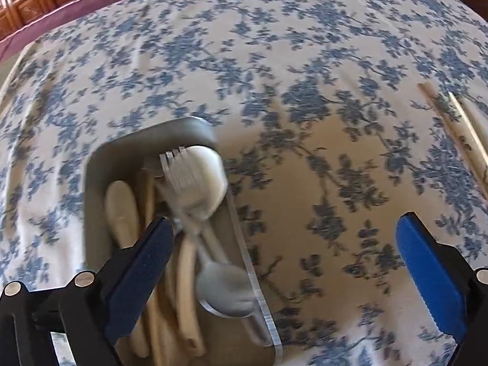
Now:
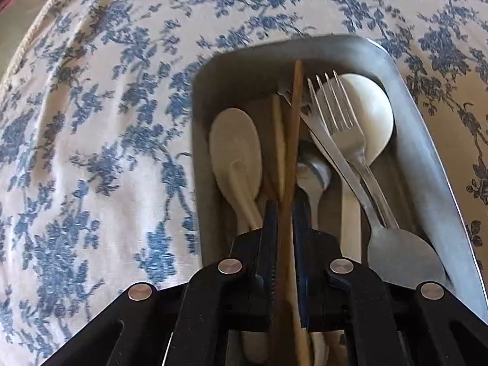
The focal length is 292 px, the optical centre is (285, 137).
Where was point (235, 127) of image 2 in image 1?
[121, 194]
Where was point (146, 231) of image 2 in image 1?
[76, 269]
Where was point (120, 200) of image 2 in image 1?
[60, 248]
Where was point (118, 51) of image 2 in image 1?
[56, 133]
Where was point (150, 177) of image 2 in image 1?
[77, 231]
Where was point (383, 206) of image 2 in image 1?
[215, 247]
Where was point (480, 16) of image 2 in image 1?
[359, 53]
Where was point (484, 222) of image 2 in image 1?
[323, 255]
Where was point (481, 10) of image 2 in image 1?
[362, 46]
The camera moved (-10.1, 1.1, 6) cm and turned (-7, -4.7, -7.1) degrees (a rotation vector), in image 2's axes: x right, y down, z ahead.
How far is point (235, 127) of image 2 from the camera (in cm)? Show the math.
Same point in image 1: (121, 194)
Lens distortion: too large to triangulate
Estimated depth ≈ 18.2 cm
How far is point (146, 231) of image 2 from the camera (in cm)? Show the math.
Same point in image 1: (76, 269)
Lens distortion: too large to triangulate
Estimated depth ≈ 17.1 cm
